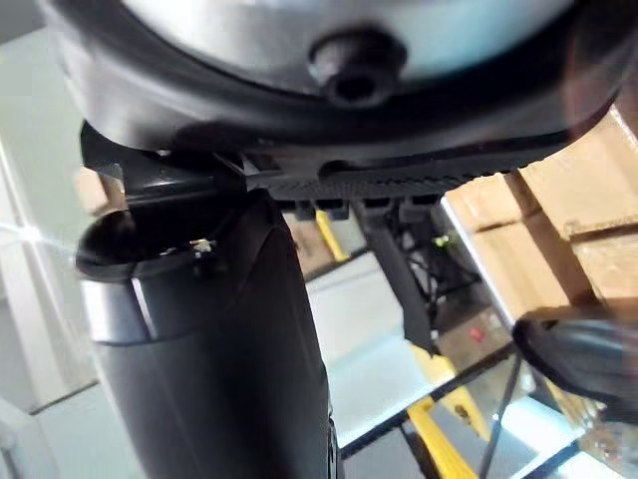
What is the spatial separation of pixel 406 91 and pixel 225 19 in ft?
0.11

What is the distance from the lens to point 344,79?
49 millimetres

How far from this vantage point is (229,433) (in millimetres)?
61

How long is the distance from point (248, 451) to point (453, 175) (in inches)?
3.12

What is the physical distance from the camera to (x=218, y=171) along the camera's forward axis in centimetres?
6.1

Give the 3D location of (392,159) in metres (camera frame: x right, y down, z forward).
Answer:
(0.015, -0.019, 0.068)

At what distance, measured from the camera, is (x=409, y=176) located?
0.08m

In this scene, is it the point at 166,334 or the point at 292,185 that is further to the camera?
the point at 292,185

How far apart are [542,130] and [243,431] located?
87 mm

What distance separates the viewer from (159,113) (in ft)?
0.17

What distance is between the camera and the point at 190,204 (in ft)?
0.20

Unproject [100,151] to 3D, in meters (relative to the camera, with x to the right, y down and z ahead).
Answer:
(-0.049, -0.020, 0.065)

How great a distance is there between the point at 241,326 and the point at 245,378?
11mm

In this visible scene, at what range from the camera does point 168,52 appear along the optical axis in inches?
1.85

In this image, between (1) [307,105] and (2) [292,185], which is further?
(2) [292,185]

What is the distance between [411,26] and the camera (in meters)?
0.04

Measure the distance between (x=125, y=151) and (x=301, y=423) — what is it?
75 millimetres

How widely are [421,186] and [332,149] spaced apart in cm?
3.5

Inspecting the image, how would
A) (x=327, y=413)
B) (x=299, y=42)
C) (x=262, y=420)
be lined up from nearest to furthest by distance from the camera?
(x=299, y=42), (x=262, y=420), (x=327, y=413)

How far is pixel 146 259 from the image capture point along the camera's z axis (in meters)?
0.05

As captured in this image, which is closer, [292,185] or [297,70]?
[297,70]

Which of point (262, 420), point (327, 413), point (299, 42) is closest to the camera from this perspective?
point (299, 42)

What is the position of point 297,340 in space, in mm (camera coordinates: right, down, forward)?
(-7, 24, 76)
